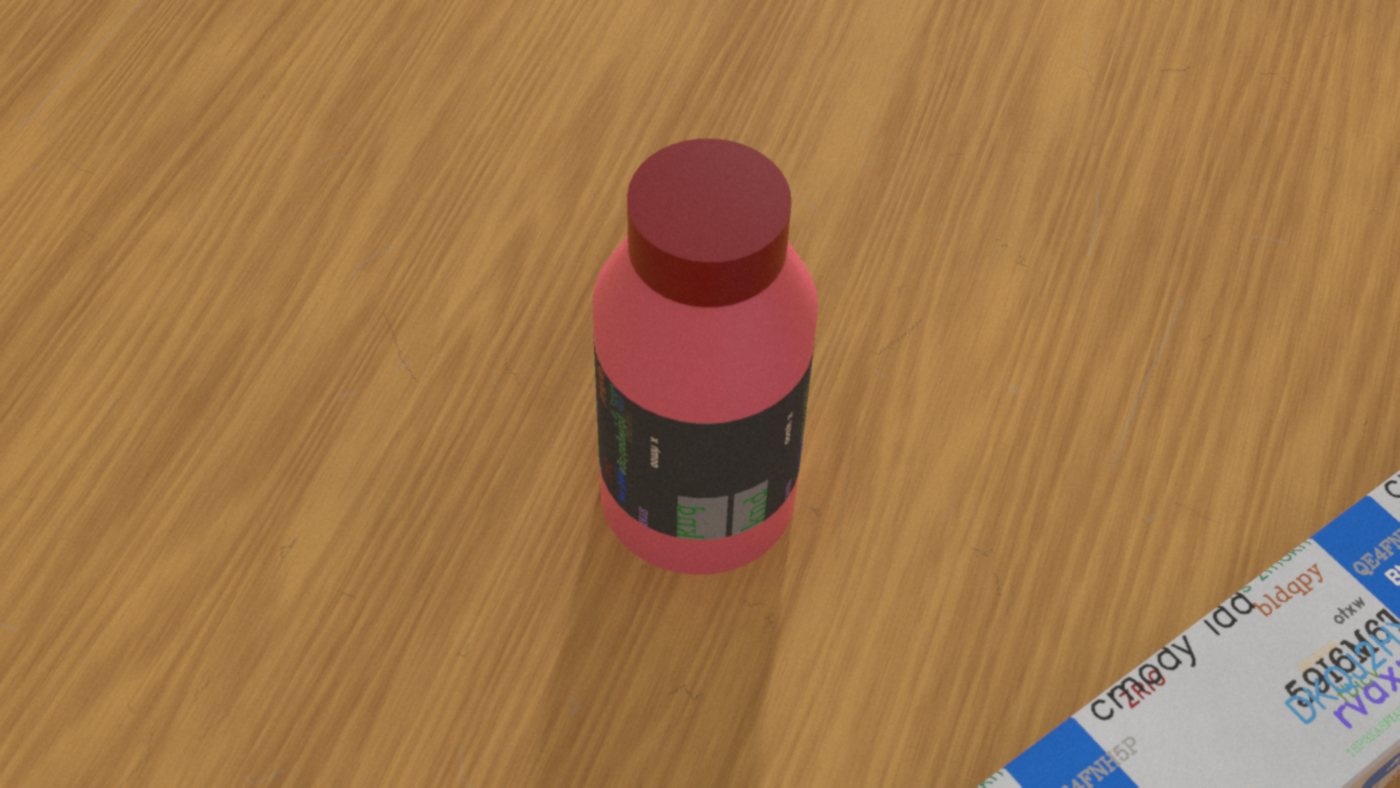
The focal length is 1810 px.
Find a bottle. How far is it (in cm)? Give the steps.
Location: (703, 360)
Endpoints: (594, 356), (812, 356)
Apparent size = 812 − 594 = 218 px
Actual size ≈ 4.2 cm
Distance from the camera = focal length × actual size ÷ apparent size = 1810 × 4.2 ÷ 218 = 34.9 cm
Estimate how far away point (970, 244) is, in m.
0.454
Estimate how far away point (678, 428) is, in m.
0.352
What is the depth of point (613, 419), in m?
0.364
